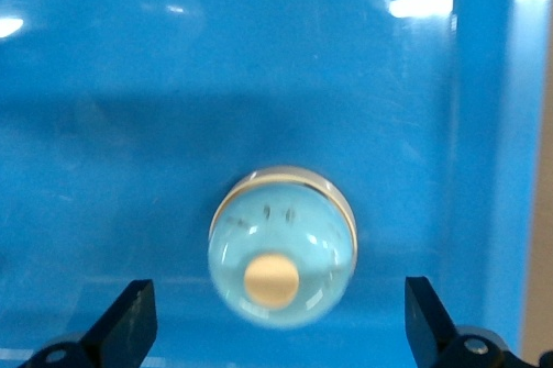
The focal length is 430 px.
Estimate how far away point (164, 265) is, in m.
0.206
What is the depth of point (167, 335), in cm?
21.2
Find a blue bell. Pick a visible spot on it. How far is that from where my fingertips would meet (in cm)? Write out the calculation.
Where the fingertips would meet: pixel (280, 286), depth ≈ 16.4 cm
Blue bell: pixel (281, 245), depth ≈ 15.5 cm
Forward = object depth − fingertip depth = 15.5 − 16.4 = -0.9 cm
Right of the fingertips ≈ 0.1 cm
Down from the fingertips ≈ -1.8 cm
Total distance = √(forward² + right² + down²) = √((-0.9)² + 0.1² + (-1.8)²) = 2.0 cm
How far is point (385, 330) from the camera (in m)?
0.201
